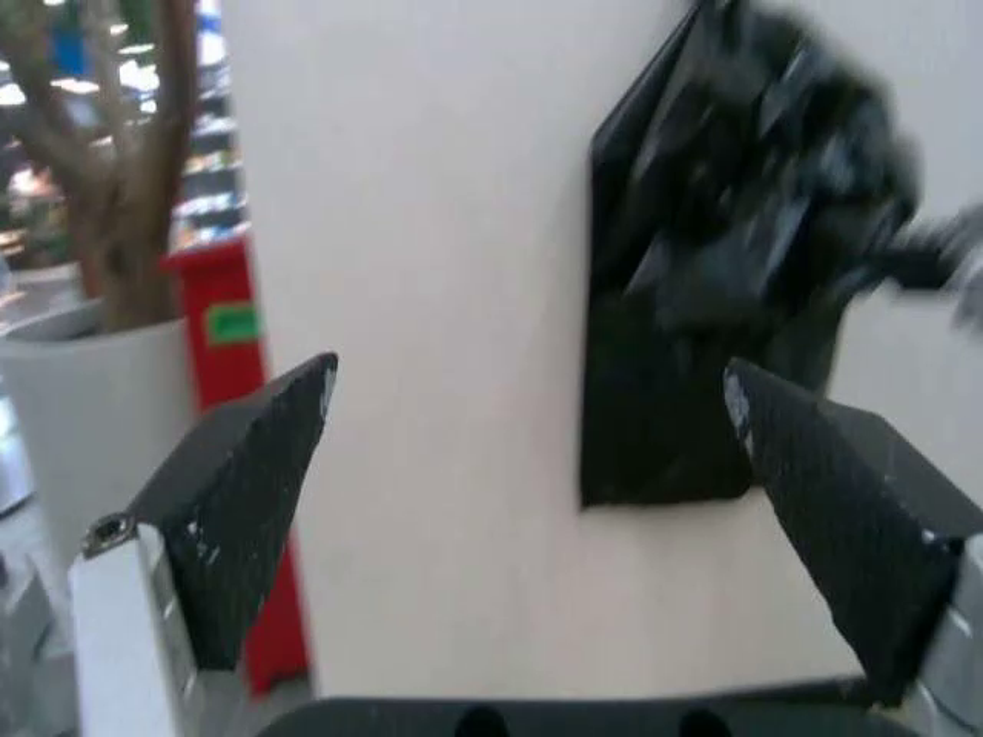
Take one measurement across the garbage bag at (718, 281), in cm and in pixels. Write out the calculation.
True size ≈ 35.3 cm
Edge pixels: (592, 158), (824, 384)
Size in the image = √((824 - 592)² + (384 - 158)²) = 324 px
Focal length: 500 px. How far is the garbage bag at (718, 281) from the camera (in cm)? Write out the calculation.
Distance from the camera = focal length · true size / size in the image = 500 · 35.3 / 324 = 54.5 cm
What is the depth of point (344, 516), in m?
0.650
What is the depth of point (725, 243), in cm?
51.9
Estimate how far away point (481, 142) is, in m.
0.557
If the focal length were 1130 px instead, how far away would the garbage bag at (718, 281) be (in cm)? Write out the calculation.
Distance from the camera = focal length · true size / size in the image = 1130 · 35.3 / 324 = 123.1 cm
